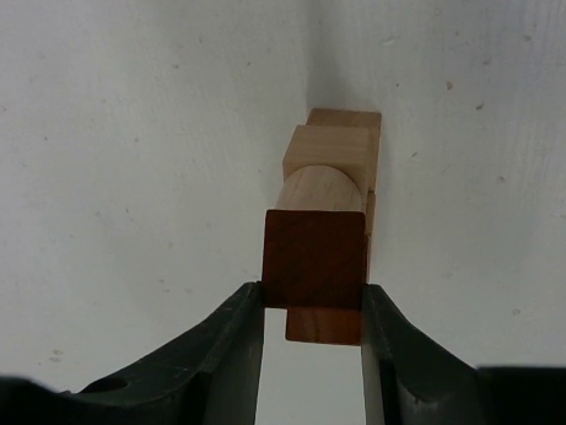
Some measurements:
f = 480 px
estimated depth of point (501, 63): 18.3 cm.
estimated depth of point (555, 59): 17.8 cm.
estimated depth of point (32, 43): 21.8 cm.
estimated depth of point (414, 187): 22.1 cm.
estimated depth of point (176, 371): 8.4 cm.
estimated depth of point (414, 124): 20.4 cm.
